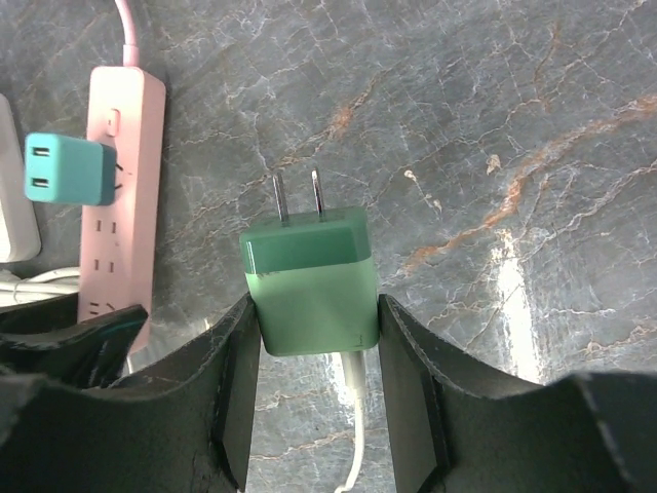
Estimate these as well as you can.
closer: the strip @ x=118, y=185 or the green plug @ x=313, y=278	The green plug
z offset the surface at x=469, y=184 from the surface at x=343, y=253	4 in
the surface at x=457, y=150 distance from lens	9 in
the surface at x=422, y=31 z distance from camera	9 in
the surface at x=16, y=257 z distance from camera	14 in
